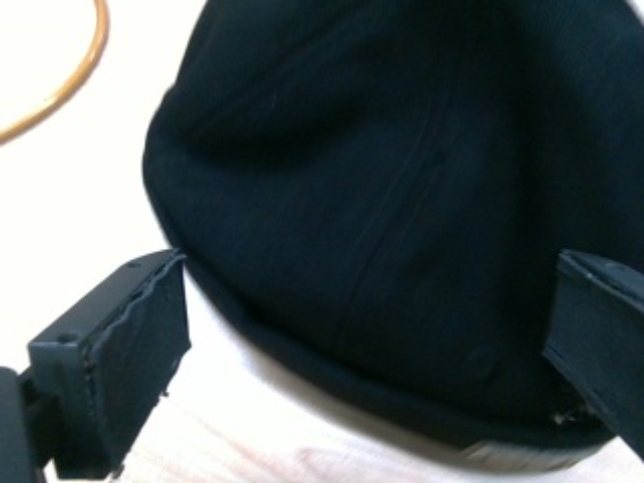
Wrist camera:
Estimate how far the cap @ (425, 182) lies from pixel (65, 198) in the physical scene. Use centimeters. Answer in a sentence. In the real scene, pixel (65, 198) and the cap @ (425, 182) are separated by 15.5 cm, point to point.
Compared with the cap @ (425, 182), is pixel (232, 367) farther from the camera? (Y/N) Y
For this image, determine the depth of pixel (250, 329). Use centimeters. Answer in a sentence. From the viewpoint of this photo, pixel (250, 329) is 14.1 cm away.
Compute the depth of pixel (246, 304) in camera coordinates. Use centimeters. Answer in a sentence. Looking through the camera, pixel (246, 304) is about 13.8 cm away.
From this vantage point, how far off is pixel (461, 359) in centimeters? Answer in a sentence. From the lens, pixel (461, 359) is about 12.1 cm away.
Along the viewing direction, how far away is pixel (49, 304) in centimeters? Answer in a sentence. The camera depth at pixel (49, 304) is 16.3 cm.
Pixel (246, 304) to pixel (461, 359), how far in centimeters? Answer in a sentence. From pixel (246, 304) to pixel (461, 359) it is 6.6 cm.
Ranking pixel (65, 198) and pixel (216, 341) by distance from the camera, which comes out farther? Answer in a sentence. Looking at pixel (65, 198) and pixel (216, 341), the one further back is pixel (65, 198).
